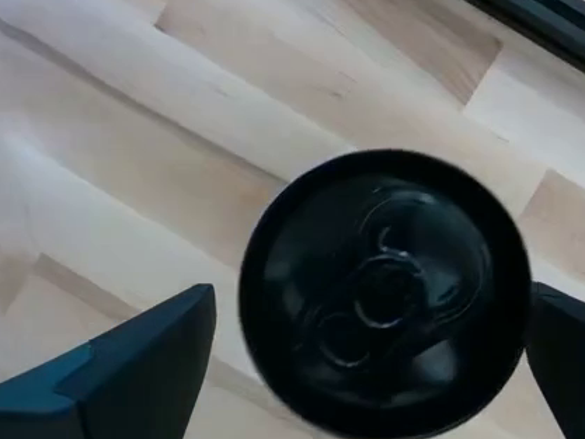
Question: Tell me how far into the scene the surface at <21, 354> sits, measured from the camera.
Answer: Approximately 10.0 inches.

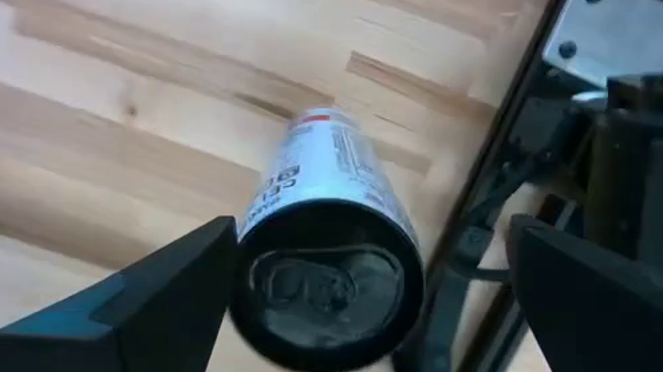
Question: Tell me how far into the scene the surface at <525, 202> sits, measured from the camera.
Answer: Approximately 11.2 inches.

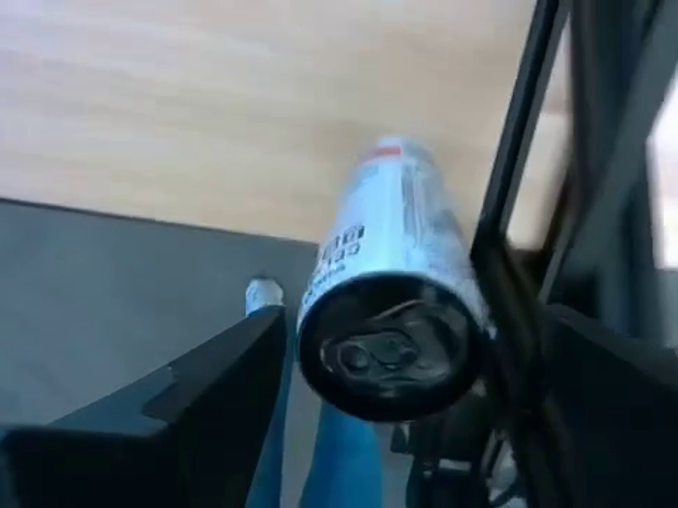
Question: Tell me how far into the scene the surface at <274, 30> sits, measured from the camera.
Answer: Approximately 9.5 inches.

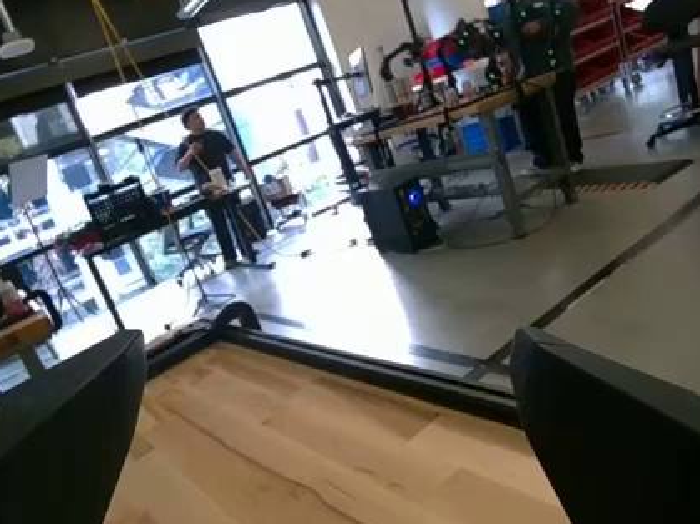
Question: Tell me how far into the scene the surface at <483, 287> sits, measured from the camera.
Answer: Approximately 122.8 inches.

